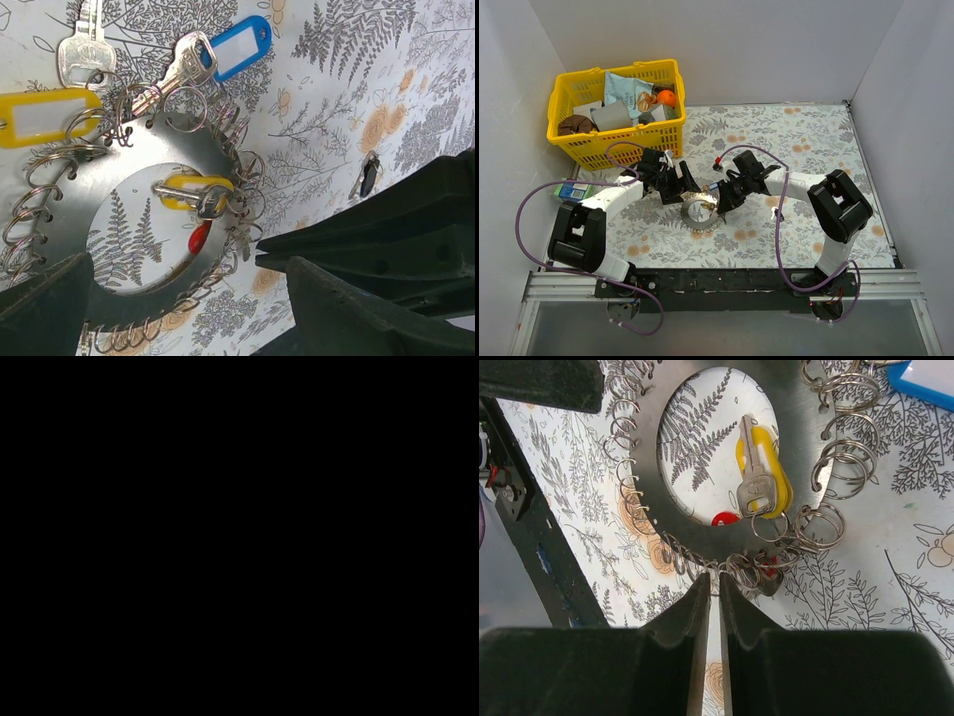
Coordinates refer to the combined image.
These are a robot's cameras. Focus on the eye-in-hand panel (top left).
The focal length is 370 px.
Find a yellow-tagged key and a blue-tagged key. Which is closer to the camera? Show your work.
Yellow-tagged key: at (39, 116), depth ≈ 15.0 cm
Blue-tagged key: at (241, 46), depth ≈ 19.9 cm
Depths: 15.0 < 19.9
Closer: yellow-tagged key
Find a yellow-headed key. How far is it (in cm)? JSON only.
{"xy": [194, 192], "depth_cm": 22.2}
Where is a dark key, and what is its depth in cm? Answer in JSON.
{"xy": [368, 173], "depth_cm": 37.3}
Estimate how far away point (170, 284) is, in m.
0.246
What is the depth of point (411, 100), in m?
0.374
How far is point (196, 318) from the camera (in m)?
0.294
